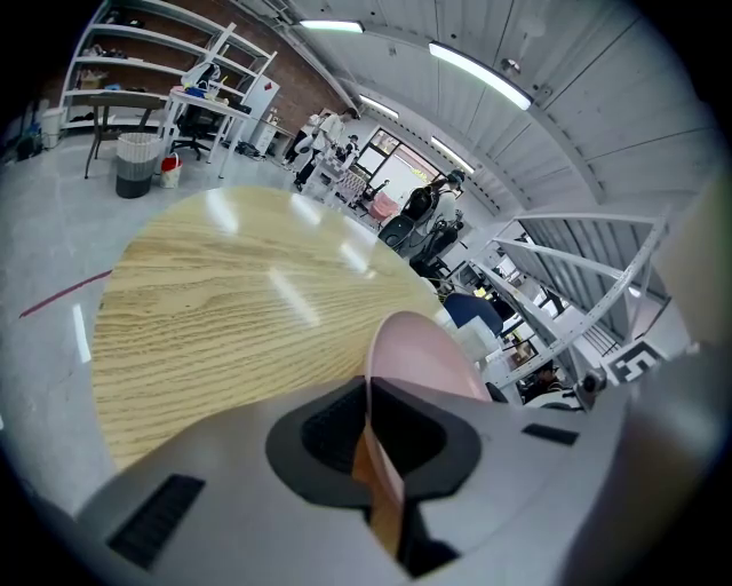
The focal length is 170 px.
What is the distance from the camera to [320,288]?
195 mm

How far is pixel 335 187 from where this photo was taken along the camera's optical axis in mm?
2473

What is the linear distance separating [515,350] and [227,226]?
688.1 centimetres

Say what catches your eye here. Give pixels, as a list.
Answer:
- plate [426, 350]

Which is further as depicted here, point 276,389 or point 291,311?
point 291,311

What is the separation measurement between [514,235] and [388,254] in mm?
5399

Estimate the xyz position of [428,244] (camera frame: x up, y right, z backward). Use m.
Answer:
(0.695, 0.908, -2.352)

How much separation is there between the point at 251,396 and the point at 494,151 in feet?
14.334

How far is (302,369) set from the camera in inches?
4.76

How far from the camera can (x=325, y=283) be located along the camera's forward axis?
0.681ft

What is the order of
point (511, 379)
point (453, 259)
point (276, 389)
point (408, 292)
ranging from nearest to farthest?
point (276, 389) < point (408, 292) < point (511, 379) < point (453, 259)

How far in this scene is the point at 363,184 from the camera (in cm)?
291.5

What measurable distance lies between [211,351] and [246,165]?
3660 millimetres

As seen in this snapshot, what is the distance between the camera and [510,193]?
2819mm

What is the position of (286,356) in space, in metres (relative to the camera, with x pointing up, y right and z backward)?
(-0.048, -0.059, -0.120)

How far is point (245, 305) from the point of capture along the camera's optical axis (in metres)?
0.124

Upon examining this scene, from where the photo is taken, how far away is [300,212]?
295 mm

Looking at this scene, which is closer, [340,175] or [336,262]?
[336,262]
